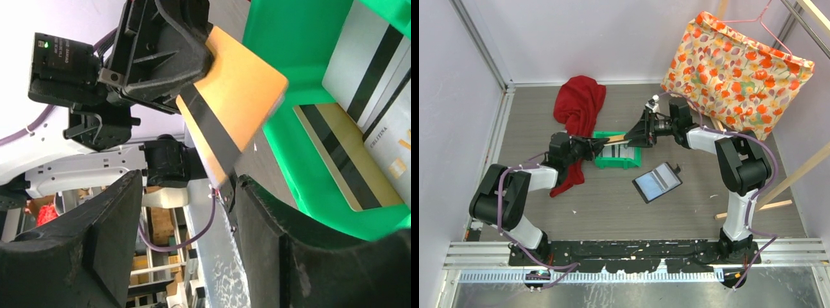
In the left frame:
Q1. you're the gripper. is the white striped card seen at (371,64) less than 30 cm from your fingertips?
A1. Yes.

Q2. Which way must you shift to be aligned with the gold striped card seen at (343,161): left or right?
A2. Right.

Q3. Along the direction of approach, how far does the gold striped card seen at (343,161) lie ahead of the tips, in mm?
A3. 31 mm.

